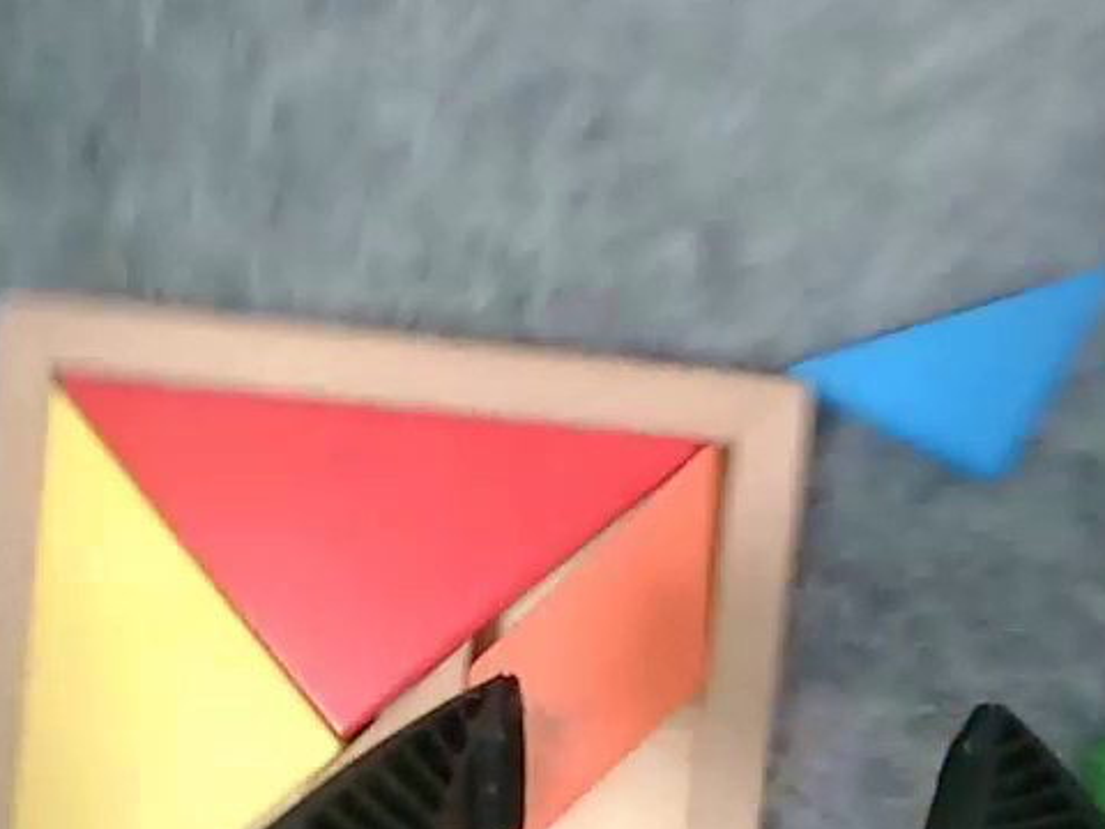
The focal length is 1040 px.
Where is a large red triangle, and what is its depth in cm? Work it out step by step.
Location: (362, 512)
Edges: (348, 736), (383, 409)
Span in pixels = sqrt((383 - 348)^2 + (736 - 409)^2) = 329 px
Actual span: about 4.9 cm
Distance = focal length * actual span / span in pixels = 1040 * 4.9 / 329 = 15.5 cm
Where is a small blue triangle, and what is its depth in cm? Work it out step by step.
Location: (972, 371)
Edges: (949, 316), (998, 474)
Span in pixels = sqrt((998 - 949)^2 + (474 - 316)^2) = 165 px
Actual span: about 2.4 cm
Distance = focal length * actual span / span in pixels = 1040 * 2.4 / 165 = 15.1 cm
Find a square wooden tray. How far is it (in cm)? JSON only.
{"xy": [760, 572], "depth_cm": 15.1}
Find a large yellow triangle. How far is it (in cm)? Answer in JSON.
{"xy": [123, 662], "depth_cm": 15.4}
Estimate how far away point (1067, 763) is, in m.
0.158
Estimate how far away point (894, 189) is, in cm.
15.7
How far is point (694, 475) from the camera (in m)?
0.152
